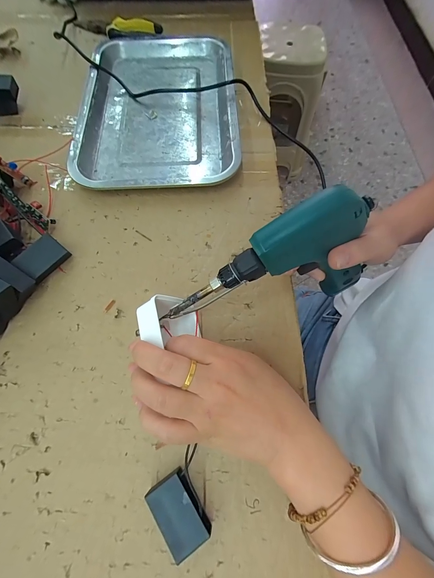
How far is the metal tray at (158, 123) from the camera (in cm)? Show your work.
Edges: (68, 153), (241, 152)
Physical size ~ 24.1 cm
Size in pixels = sqrt((241 - 68)**2 + (153 - 152)**2) = 173 px
Focal length ~ 250 px
Distance = focal length * physical size / size in pixels = 250 * 24.1 / 173 = 34.8 cm
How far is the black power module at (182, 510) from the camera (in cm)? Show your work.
Edges: (159, 481), (195, 551)
Physical size ~ 6.0 cm
Size in pixels = sqrt((195 - 159)**2 + (551 - 481)**2) = 79 px
Distance = focal length * physical size / size in pixels = 250 * 6.0 / 79 = 19.0 cm
